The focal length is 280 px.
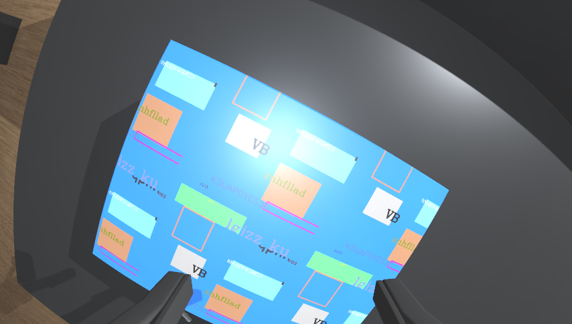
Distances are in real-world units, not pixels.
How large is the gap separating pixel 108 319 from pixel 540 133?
625 mm

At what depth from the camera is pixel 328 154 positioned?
16.3cm

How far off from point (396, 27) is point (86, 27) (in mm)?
336

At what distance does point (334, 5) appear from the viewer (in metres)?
0.233

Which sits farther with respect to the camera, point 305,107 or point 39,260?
point 39,260

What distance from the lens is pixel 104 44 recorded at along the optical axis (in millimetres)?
235

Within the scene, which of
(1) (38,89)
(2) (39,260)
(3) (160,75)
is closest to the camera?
(3) (160,75)

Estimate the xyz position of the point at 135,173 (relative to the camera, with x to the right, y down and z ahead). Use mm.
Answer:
(-98, 7, 164)

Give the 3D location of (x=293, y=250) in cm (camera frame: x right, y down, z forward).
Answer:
(0.5, 5.6, 17.1)

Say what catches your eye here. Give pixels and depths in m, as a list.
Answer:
- box (257, 200): 0.166 m

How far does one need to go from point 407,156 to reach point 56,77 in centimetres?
40.1

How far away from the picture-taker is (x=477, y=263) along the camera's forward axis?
0.273m

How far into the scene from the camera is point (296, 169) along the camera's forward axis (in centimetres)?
16.4

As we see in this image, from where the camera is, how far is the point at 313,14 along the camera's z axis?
23.5 centimetres

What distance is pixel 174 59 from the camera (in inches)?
6.07

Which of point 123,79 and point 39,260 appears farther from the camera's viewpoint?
point 39,260

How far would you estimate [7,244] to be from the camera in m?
1.079

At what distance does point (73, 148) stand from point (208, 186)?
0.213 meters
